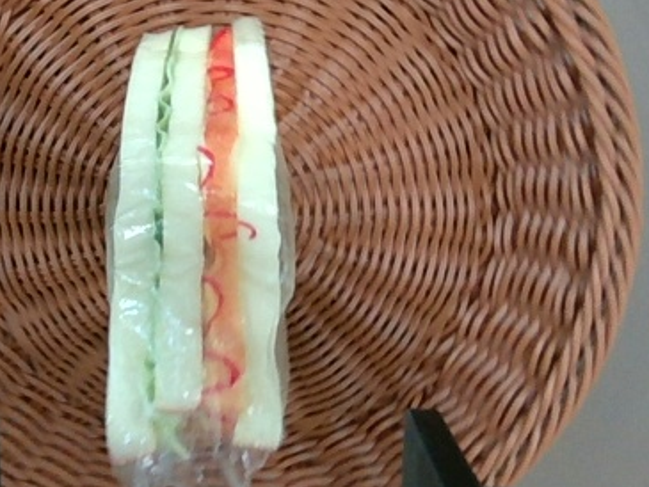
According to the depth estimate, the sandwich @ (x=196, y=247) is 8 inches from the camera.
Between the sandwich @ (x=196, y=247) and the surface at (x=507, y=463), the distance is 6 inches.
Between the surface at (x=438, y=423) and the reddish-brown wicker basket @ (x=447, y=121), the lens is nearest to the surface at (x=438, y=423).
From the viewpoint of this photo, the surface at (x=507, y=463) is 11 inches away.
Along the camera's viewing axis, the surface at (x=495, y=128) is 11 inches out.
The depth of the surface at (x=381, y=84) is 11 inches.
